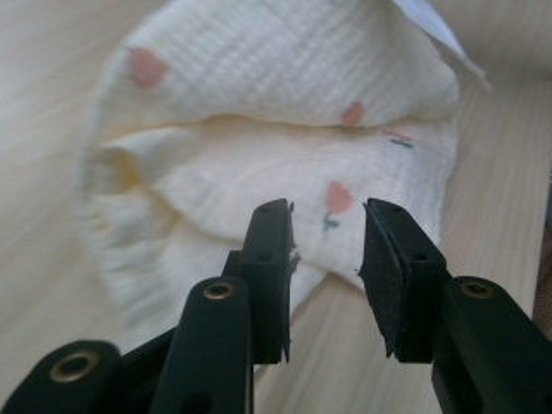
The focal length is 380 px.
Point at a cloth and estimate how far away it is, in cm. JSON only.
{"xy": [271, 99], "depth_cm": 18.0}
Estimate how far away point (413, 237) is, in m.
0.085
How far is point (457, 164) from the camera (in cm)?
23.3
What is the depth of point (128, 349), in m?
0.146
